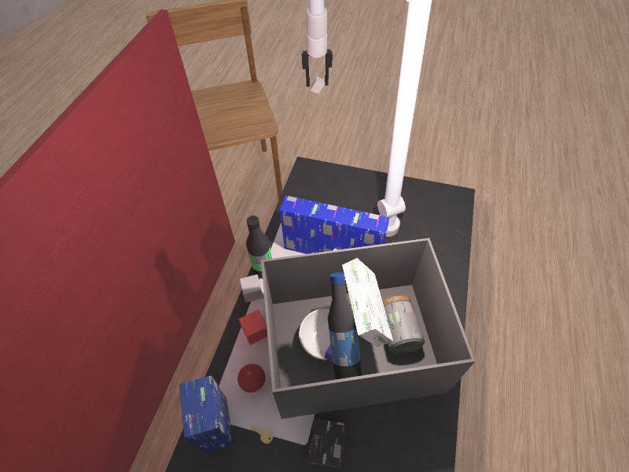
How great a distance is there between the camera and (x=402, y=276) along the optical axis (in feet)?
3.711

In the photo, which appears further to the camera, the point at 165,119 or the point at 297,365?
the point at 165,119

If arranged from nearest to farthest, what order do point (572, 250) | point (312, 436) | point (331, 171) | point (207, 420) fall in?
point (207, 420) → point (312, 436) → point (331, 171) → point (572, 250)

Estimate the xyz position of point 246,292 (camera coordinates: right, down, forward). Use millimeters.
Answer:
(-180, 149, 1121)

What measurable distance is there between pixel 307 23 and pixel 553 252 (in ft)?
5.178

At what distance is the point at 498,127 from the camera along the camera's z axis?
2554 millimetres

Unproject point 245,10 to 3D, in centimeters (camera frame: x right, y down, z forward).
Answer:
(-29.3, -96.1, 180.8)

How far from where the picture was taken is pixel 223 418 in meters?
0.897

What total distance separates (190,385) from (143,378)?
738 mm

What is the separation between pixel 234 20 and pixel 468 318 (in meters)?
1.643

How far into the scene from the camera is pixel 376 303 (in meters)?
0.920

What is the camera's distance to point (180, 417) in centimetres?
162.4

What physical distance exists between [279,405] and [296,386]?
4.30 inches

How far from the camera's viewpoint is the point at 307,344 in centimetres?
106.4

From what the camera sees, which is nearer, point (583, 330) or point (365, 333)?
point (365, 333)

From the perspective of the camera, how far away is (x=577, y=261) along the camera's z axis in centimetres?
200.1

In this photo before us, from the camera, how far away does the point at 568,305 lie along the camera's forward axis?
1.870 meters
